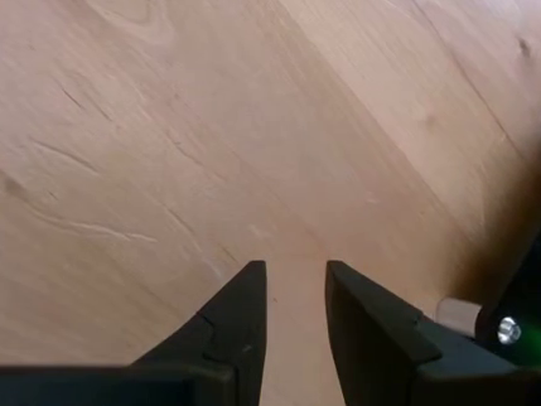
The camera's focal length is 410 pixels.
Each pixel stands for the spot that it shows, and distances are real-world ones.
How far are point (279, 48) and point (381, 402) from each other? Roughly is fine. 11 cm
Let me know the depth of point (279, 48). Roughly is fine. 14 cm
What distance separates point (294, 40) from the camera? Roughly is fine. 14 cm
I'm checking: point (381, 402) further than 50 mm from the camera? Yes
